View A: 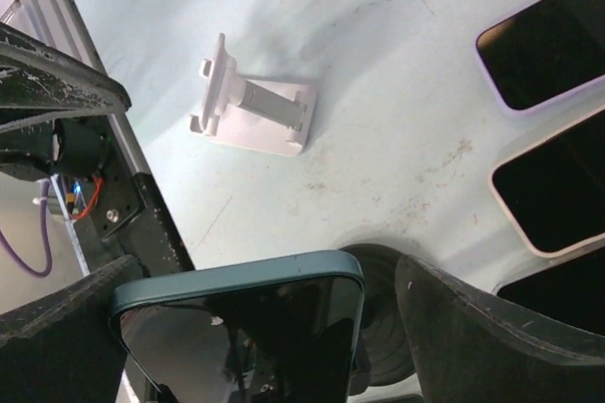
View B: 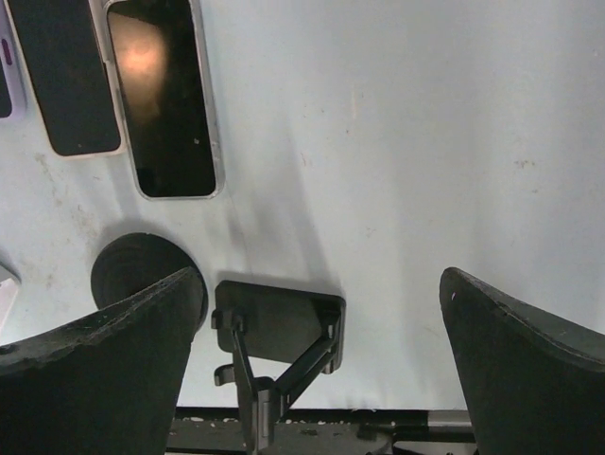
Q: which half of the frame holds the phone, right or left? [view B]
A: left
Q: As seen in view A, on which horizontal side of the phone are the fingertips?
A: left
